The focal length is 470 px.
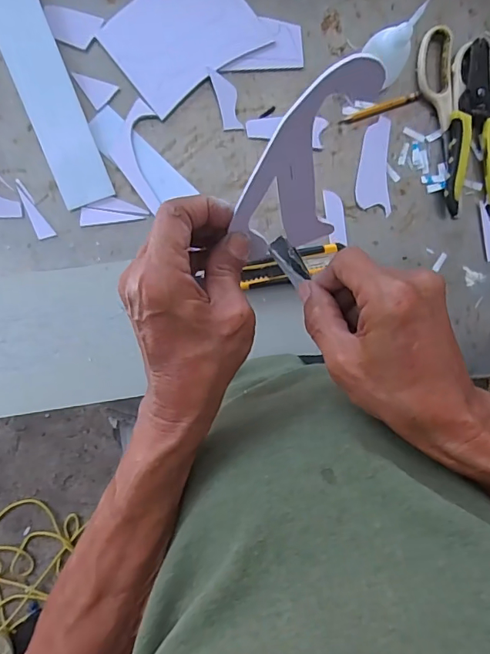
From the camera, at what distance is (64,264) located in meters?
0.47

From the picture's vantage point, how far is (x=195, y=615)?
0.24m

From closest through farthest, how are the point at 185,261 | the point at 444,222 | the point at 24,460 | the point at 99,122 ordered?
the point at 185,261 < the point at 99,122 < the point at 444,222 < the point at 24,460

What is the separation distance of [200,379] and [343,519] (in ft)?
0.35

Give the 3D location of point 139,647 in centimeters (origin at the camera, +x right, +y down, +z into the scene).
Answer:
(-5.8, 17.4, 25.6)

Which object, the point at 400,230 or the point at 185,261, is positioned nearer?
the point at 185,261

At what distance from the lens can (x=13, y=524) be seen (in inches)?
48.41

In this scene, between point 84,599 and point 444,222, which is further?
point 444,222

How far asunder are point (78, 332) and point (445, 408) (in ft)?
1.17

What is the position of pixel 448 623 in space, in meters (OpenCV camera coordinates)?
(0.085, 0.124, 0.198)

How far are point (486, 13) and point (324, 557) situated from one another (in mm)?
559

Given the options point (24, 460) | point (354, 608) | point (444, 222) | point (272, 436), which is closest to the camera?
point (354, 608)

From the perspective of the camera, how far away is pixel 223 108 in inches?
18.72

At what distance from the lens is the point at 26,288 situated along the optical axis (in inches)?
18.38

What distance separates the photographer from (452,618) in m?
0.20

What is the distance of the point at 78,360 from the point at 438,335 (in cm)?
35.2

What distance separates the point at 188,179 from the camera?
477mm

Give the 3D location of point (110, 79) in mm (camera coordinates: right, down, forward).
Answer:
(-133, -244, 465)

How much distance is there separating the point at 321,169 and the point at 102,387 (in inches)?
12.51

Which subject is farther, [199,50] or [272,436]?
[199,50]

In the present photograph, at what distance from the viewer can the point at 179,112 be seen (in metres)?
0.47

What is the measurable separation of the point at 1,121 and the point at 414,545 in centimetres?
50.4

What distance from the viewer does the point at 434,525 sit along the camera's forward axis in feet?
0.76
